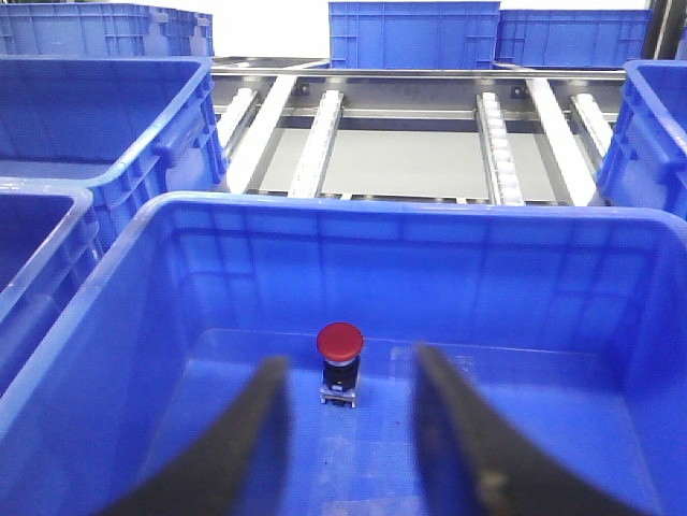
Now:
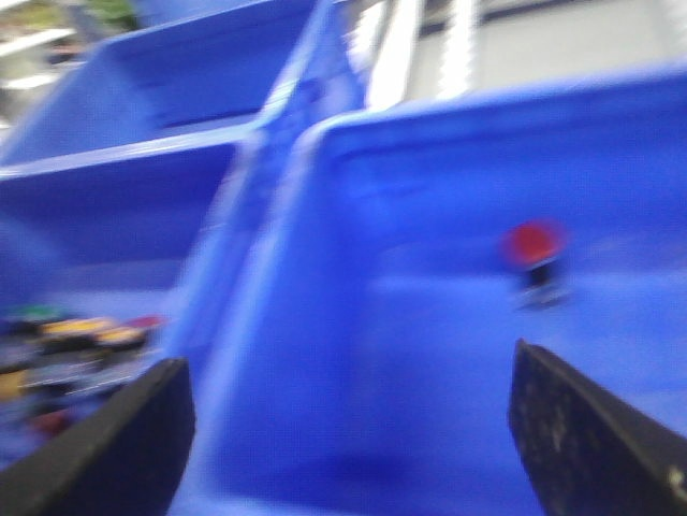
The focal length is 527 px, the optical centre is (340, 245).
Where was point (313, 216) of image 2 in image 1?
[133, 287]
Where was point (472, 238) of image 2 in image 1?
[295, 328]
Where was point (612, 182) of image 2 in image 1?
[416, 296]
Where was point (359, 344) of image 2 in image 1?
[160, 427]
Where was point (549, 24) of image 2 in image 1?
[395, 142]
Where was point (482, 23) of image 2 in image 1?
[340, 126]
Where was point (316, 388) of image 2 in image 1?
[98, 476]
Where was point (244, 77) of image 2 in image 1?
[95, 125]
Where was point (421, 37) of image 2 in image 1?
[285, 125]
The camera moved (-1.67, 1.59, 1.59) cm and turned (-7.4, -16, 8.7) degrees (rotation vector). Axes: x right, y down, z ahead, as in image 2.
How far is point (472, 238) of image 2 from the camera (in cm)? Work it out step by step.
Match in image 1: (295, 328)
Lens distortion: small
Corrected for the turn = (295, 328) rotated by (7.4, 16, -8.7) degrees = (451, 255)
Disparity in x = 451 - 472 = -21 px
Pixels from centre = 451 - 340 = 111 px
Depth = (focal length × move right - pixels from centre × move ahead) / disparity = (527 × (-1.67) - 111 × 1.59) / (-21) = (-880.09 - 176.49) / (-21) = -1056.58 / (-21) = 50.3 cm
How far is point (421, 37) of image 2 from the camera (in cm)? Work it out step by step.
Match in image 1: (285, 125)
Lens distortion: small
Corrected for the turn = (285, 125) rotated by (7.4, 16, -8.7) degrees = (410, 49)
Disparity in y = 49 - 37 = 12 px
Pixels from centre = 49 - 245 = -196 px
Depth = (focal length × move down - pixels from centre × move ahead) / disparity = (527 × 1.59 - (-196) × 1.59) / 12 = (837.93 - (-311.64)) / 12 = 1149.57 / 12 = 95.8 cm
